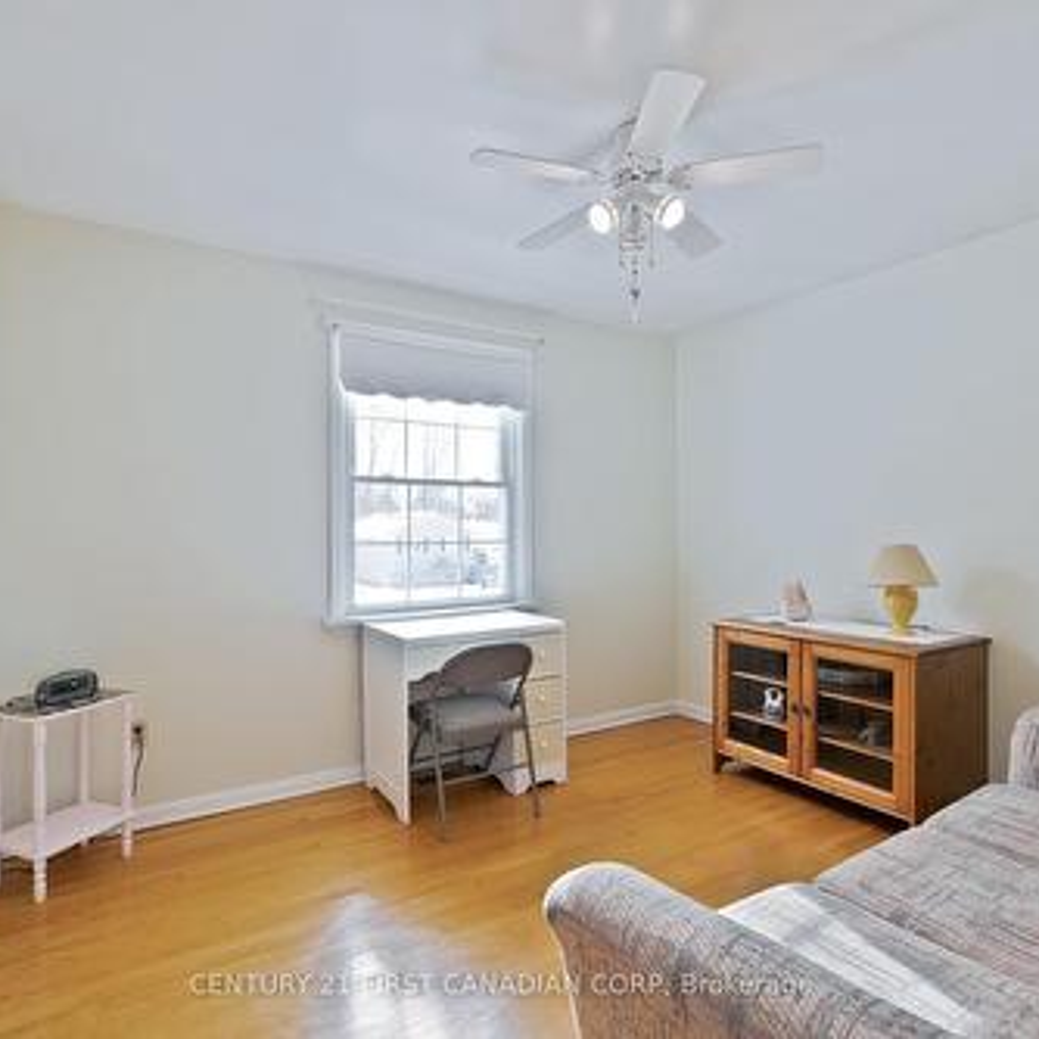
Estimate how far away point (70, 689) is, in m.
2.470
